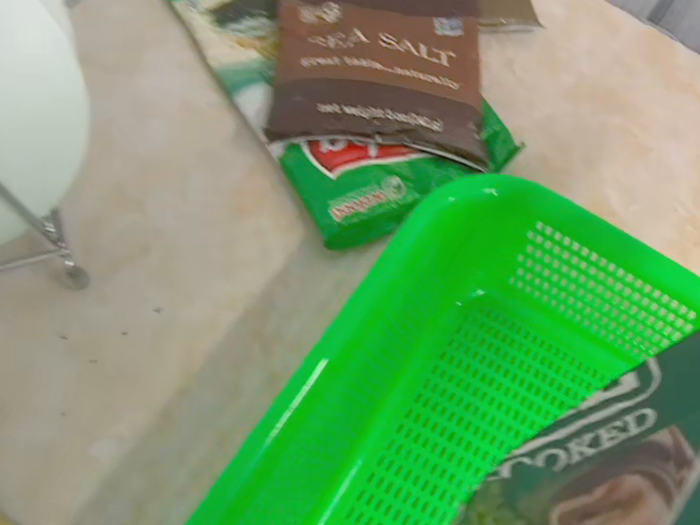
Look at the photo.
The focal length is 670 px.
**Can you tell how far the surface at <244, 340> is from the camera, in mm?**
498 millimeters

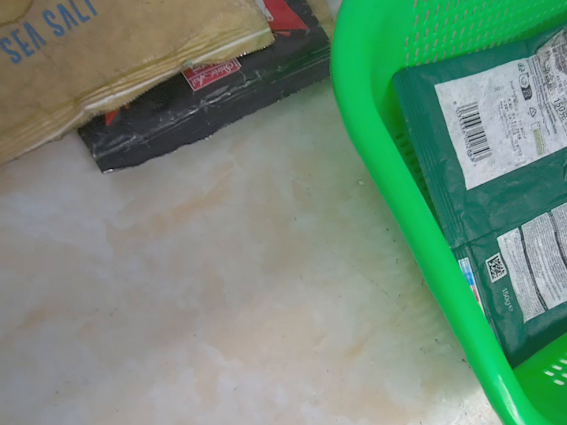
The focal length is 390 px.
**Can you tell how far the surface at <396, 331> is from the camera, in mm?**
241 millimeters

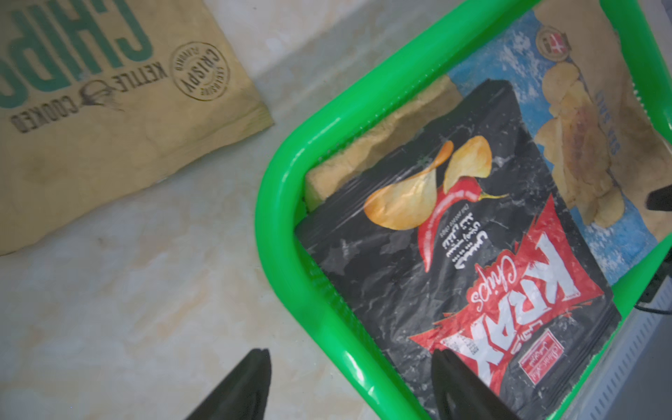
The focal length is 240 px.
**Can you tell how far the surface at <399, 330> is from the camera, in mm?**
136 millimeters

